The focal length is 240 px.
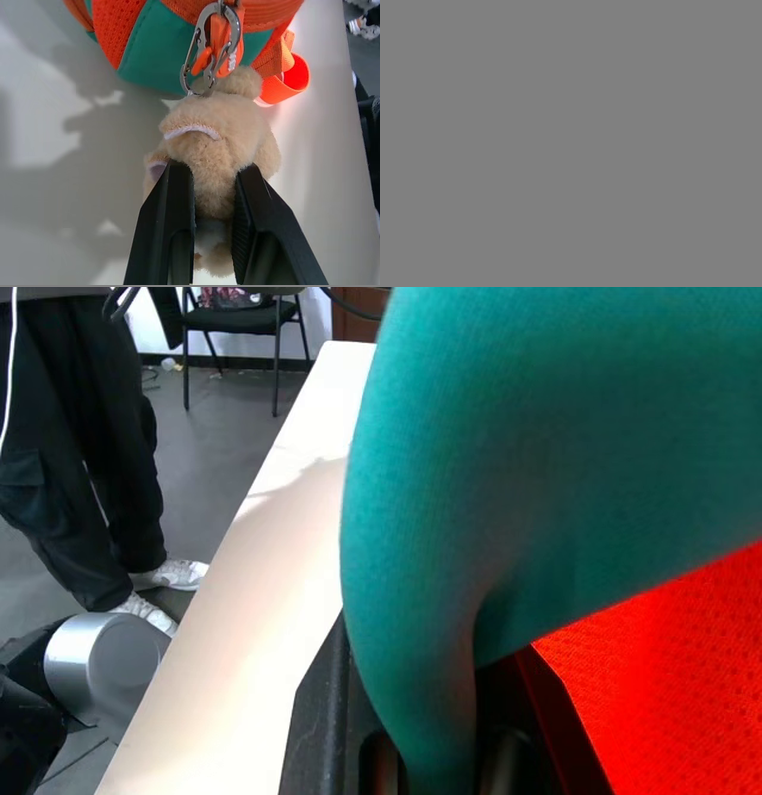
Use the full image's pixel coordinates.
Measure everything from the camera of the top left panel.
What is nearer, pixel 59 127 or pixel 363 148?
pixel 59 127

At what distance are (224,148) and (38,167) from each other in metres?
0.121

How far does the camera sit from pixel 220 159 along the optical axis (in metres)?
0.074

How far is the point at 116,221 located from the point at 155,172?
6.9 cm

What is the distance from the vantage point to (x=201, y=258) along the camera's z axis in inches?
3.21

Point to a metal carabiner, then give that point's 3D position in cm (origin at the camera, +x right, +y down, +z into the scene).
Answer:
[208, 50], at (0.7, -3.3, 8.4)

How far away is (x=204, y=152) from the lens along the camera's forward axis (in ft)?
0.246

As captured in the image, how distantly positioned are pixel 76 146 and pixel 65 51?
7.1cm

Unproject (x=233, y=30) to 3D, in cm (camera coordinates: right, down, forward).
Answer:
(1.5, -3.8, 7.8)

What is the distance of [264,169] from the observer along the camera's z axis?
88mm

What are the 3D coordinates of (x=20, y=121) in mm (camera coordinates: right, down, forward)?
(-107, -14, 146)

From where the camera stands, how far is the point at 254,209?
64 mm

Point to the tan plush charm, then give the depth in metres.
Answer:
[217, 153], 0.075 metres

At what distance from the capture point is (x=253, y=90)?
0.104 m

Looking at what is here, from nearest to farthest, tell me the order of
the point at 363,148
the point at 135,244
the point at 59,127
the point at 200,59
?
1. the point at 135,244
2. the point at 200,59
3. the point at 59,127
4. the point at 363,148

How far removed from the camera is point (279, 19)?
10.2 cm

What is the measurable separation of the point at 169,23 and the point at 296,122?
172 millimetres

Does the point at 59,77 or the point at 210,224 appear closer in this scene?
the point at 210,224

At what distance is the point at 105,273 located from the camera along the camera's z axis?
133mm
